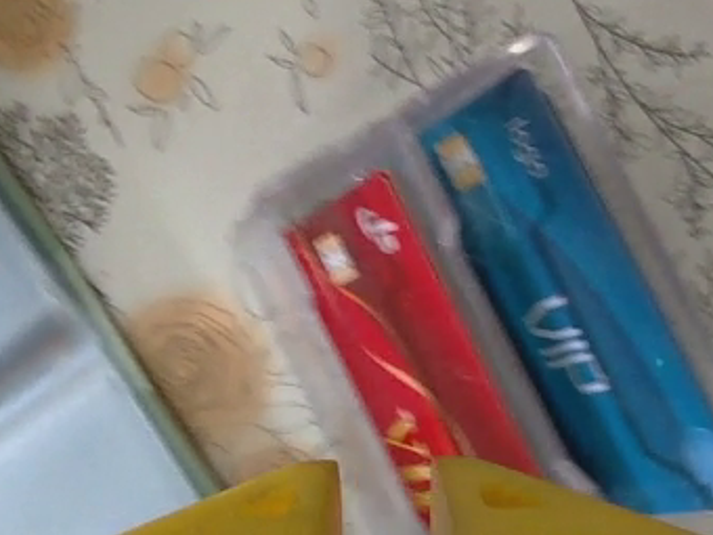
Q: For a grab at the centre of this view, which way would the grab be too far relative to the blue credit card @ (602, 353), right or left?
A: Left
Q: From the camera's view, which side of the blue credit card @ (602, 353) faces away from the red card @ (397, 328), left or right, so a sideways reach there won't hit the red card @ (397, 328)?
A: Right
